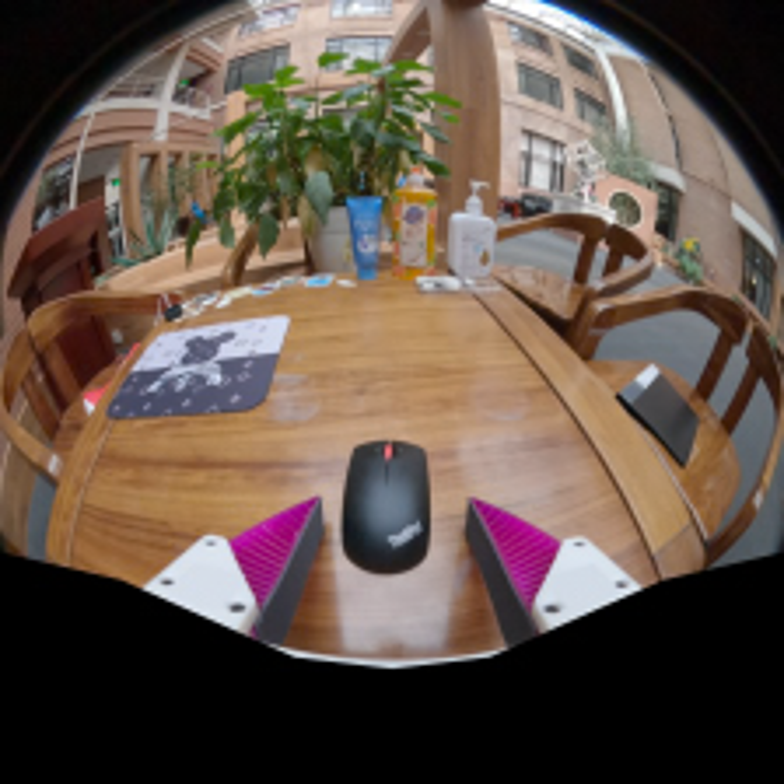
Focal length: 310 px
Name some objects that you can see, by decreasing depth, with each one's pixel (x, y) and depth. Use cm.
wooden chair: [554, 299]; 95.5 cm
white pump bottle: [470, 232]; 50.8 cm
blue tube: [365, 211]; 47.7 cm
orange liquid bottle: [414, 204]; 46.4 cm
mouse pad: [229, 365]; 33.3 cm
black computer mouse: [386, 509]; 17.5 cm

